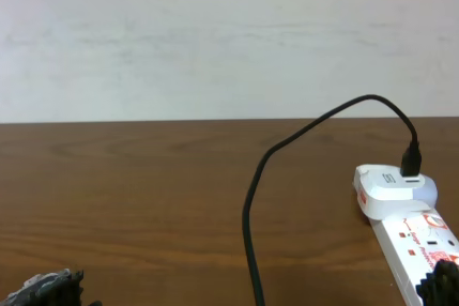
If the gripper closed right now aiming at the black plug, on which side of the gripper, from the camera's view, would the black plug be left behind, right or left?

right

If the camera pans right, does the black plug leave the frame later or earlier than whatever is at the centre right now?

later

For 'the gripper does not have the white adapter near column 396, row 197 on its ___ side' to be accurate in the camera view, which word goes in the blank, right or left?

left

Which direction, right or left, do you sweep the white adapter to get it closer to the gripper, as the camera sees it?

left

